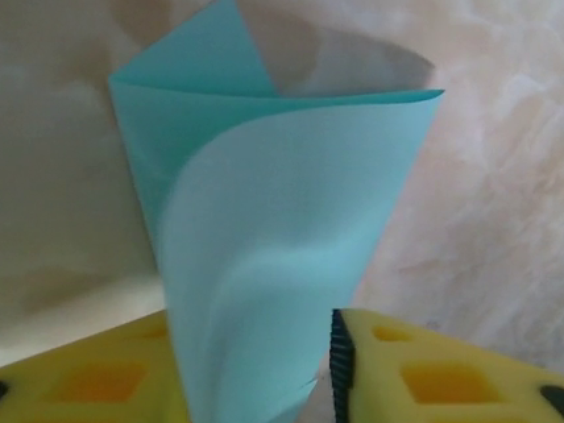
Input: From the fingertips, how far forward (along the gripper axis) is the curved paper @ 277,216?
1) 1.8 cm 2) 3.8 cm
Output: 1
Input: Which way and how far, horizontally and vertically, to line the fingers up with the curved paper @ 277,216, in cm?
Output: 0.1 cm to the right, 1.3 cm up
